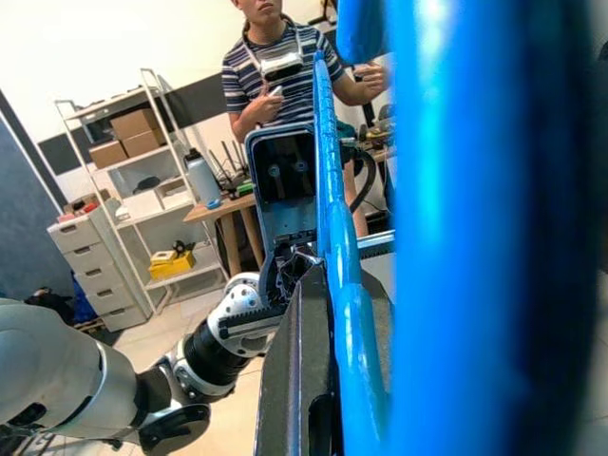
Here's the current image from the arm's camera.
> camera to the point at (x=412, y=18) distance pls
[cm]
In this image, the depth of the point at (x=412, y=18) is roughly 6.0 cm.
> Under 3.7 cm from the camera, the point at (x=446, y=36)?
No
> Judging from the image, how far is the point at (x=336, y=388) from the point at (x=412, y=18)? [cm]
The vector from the point at (x=336, y=388) to the point at (x=412, y=18) has a length of 6.1 cm.
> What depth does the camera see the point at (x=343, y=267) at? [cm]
The image puts the point at (x=343, y=267) at a depth of 7.5 cm.
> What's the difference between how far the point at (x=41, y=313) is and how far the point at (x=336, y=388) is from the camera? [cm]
The distance from the camera to the point at (x=41, y=313) minus the distance to the point at (x=336, y=388) comes out to 18.1 cm.
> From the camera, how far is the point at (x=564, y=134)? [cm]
The estimated depth of the point at (x=564, y=134) from the camera is 4.3 cm.
